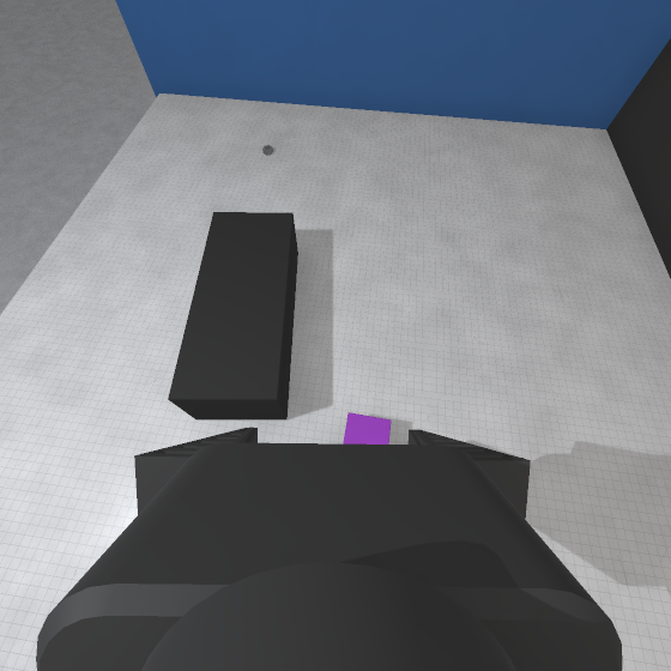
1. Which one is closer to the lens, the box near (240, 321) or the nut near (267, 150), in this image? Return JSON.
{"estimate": "box"}
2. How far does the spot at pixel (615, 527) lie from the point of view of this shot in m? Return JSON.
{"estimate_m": 0.325}
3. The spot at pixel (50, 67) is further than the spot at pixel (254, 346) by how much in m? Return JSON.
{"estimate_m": 1.618}
